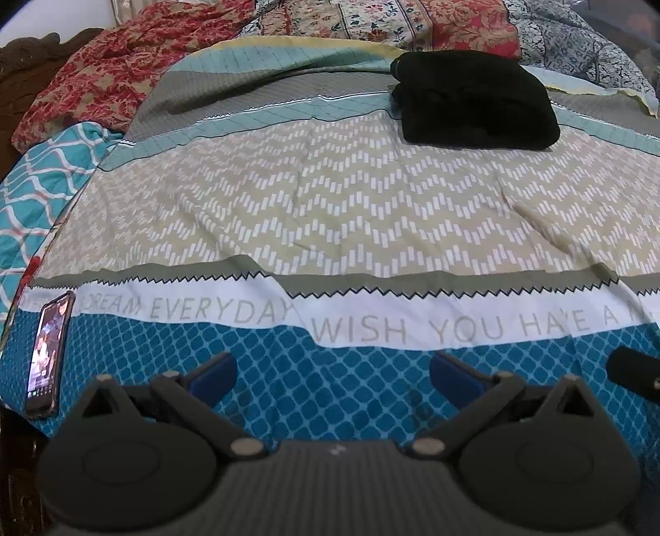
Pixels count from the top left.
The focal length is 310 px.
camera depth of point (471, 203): 0.265 m.
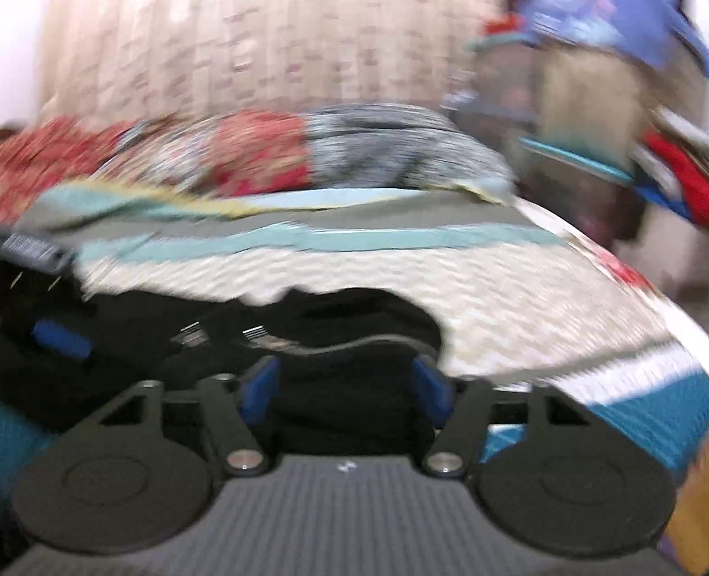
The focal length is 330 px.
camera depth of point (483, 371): 0.285 m.
